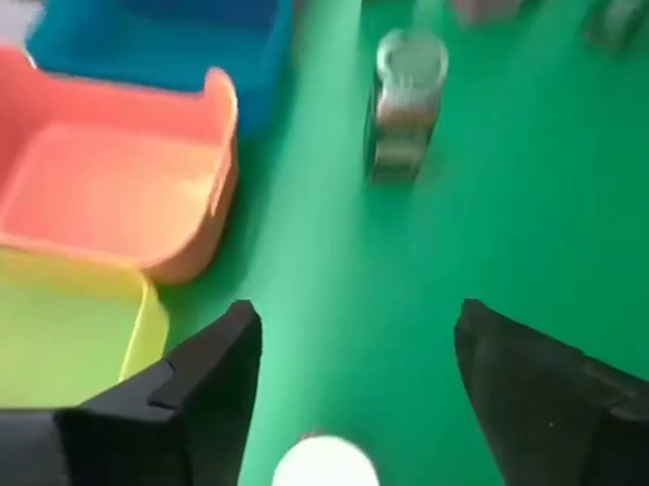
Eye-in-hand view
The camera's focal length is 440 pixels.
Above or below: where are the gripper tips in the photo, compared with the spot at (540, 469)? above
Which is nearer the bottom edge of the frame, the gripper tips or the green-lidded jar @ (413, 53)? the gripper tips
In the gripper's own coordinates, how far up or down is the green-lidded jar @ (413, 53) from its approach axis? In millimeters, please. 76 millimeters up
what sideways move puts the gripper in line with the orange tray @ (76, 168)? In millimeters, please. 209 millimeters left
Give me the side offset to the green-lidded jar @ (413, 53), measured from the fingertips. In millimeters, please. 48 millimeters right
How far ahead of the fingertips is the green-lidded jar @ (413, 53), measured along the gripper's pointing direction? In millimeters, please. ~195 millimeters
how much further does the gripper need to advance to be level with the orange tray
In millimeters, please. ~262 millimeters
